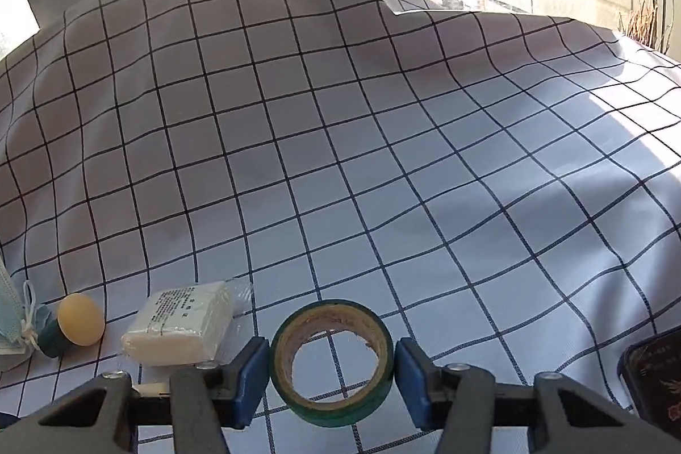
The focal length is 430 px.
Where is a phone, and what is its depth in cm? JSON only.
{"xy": [675, 376], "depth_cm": 13.7}
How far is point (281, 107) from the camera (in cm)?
31.9
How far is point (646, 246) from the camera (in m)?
0.177
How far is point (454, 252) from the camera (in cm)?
23.5
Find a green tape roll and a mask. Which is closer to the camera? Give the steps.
Green tape roll: at (318, 317), depth ≈ 13.4 cm
Mask: at (6, 320), depth ≈ 25.0 cm
Compare the depths: 13.4 < 25.0
Answer: green tape roll
